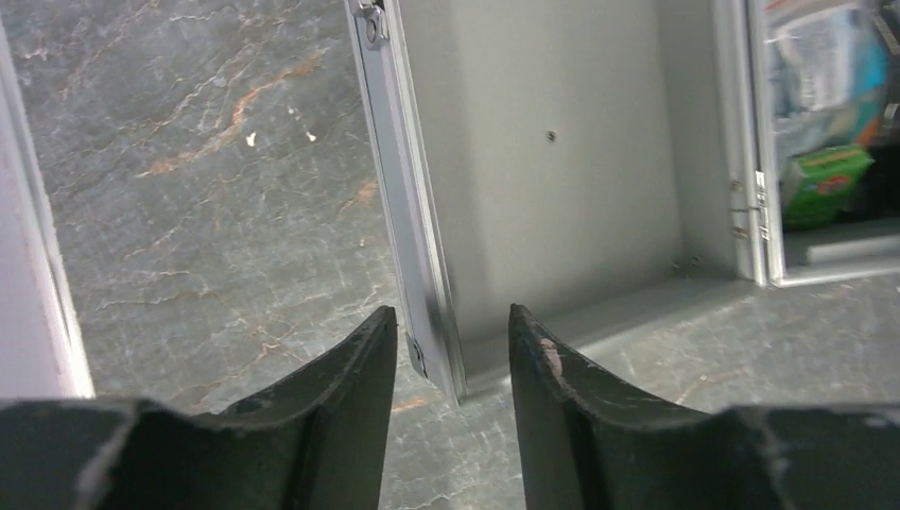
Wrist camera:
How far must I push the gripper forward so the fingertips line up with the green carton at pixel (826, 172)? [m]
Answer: Approx. 0.121 m
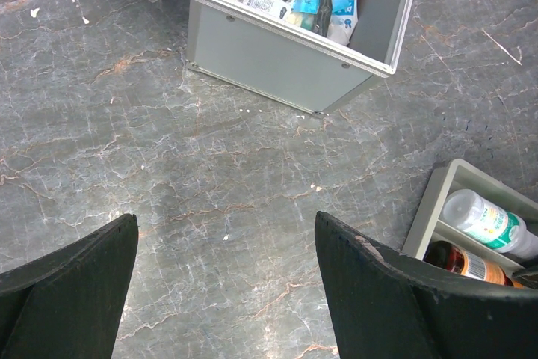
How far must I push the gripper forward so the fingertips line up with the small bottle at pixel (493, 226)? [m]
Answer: Approx. 0.086 m
